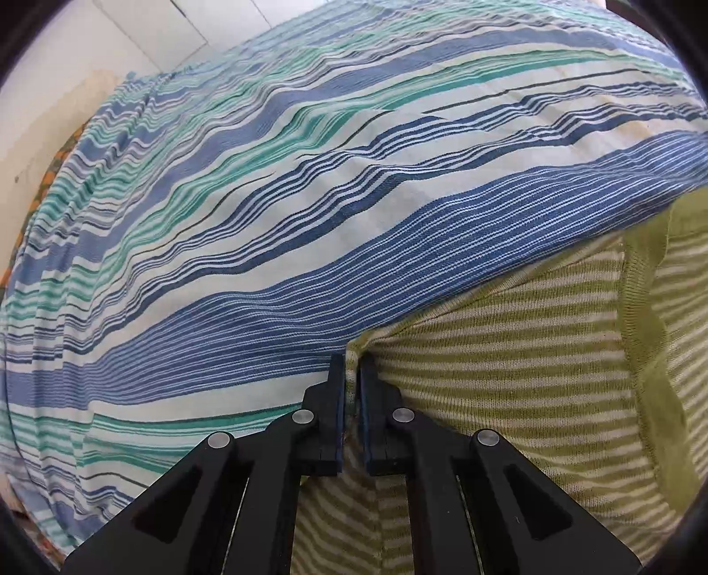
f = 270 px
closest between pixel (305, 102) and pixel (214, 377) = pixel (214, 377)
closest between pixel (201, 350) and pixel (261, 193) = pixel (201, 350)
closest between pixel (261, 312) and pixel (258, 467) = pixel (258, 467)
